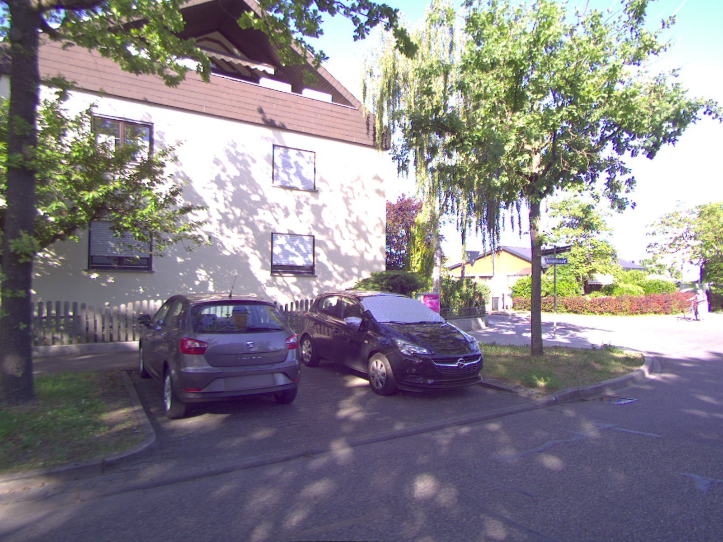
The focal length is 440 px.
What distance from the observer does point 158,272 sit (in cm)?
1235

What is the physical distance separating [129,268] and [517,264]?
30.8m

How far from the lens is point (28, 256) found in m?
4.90

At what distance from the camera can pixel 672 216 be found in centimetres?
3963

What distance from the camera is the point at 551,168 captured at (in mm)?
9224

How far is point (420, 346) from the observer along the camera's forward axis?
6501mm

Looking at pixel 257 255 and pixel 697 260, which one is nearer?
pixel 257 255

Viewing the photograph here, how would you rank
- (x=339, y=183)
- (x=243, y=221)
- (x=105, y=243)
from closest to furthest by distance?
(x=105, y=243) → (x=243, y=221) → (x=339, y=183)

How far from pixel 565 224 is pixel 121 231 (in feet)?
95.4

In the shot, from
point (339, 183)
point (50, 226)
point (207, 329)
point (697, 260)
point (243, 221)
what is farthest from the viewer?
point (697, 260)

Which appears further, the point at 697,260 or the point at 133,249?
the point at 697,260

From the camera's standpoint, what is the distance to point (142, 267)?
12068mm

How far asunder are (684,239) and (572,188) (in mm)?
39766

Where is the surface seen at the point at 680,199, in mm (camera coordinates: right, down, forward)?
(28513, -6163, 41463)

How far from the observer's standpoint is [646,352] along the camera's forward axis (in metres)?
11.0

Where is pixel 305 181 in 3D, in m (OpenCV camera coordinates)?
(-1.91, -2.90, 14.96)

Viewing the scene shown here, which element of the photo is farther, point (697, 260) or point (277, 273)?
point (697, 260)

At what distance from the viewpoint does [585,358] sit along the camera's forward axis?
9.08m

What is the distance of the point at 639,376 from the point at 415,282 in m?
6.56

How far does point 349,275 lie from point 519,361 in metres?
8.15

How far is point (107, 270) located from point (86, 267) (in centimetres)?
51

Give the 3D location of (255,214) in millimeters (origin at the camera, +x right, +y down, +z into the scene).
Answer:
(-3353, -1712, 13928)

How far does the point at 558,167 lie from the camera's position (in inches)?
371
